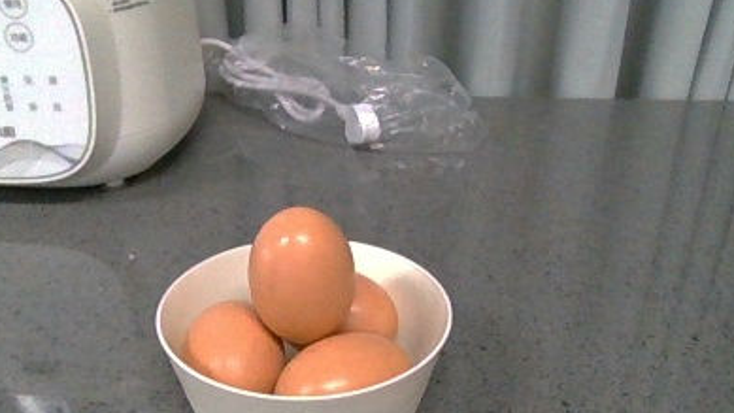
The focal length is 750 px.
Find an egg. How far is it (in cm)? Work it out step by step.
Position in the image: (299, 266)
Opposite edges: (300, 206), (300, 346)
Span in the image = 346 − 206 = 140 px
Real span ≈ 5.5 cm
Depth = focal length × real span / span in the image = 750 × 5.5 / 140 = 29.5 cm
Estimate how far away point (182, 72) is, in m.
0.533
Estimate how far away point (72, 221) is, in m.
0.479
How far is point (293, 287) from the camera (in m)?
0.284
